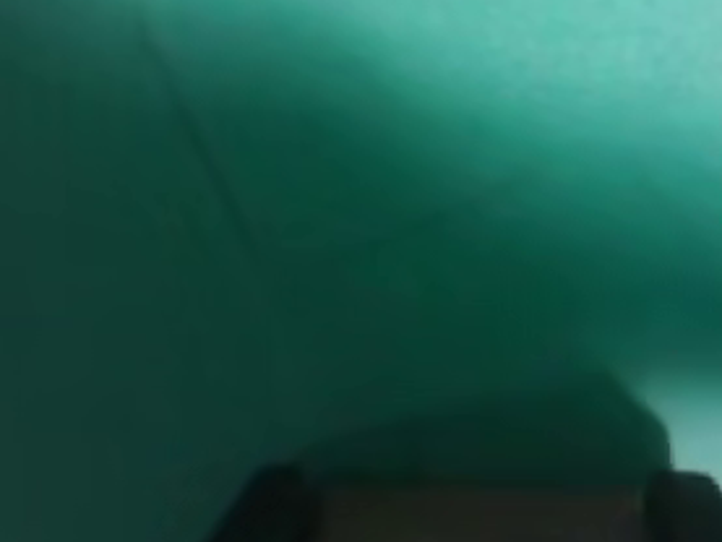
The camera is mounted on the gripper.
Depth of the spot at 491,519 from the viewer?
Its depth is about 11.6 centimetres.
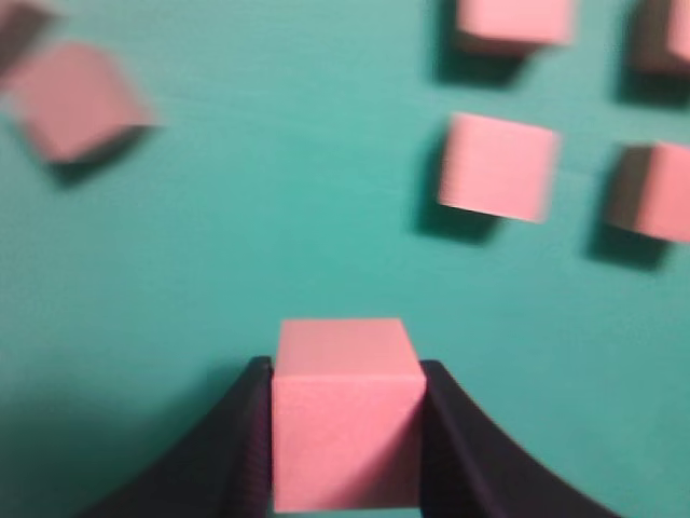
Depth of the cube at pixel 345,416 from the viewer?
Its depth is about 10.3 centimetres.
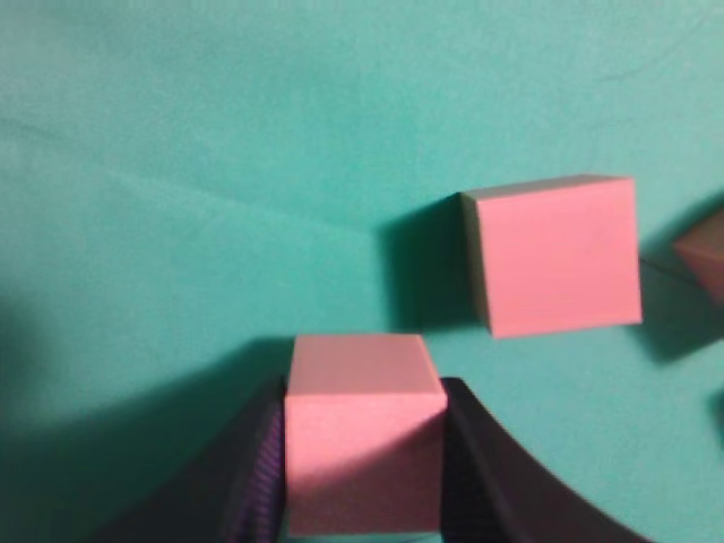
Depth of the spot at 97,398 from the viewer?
Its depth is about 15.8 centimetres.
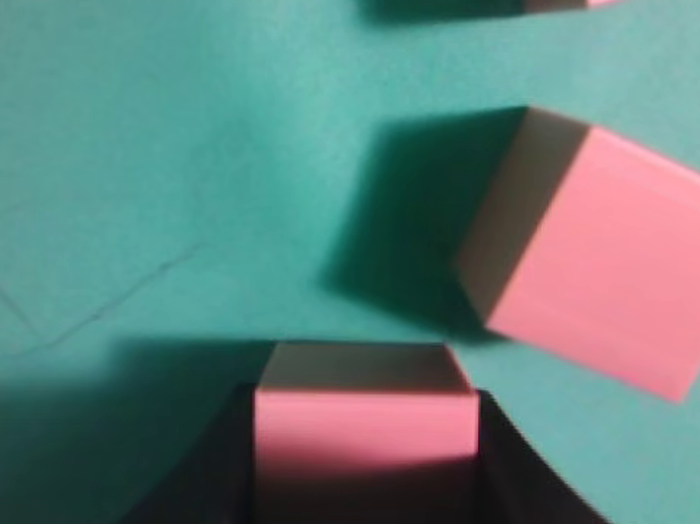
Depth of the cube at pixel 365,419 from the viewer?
Its depth is about 9.5 centimetres.
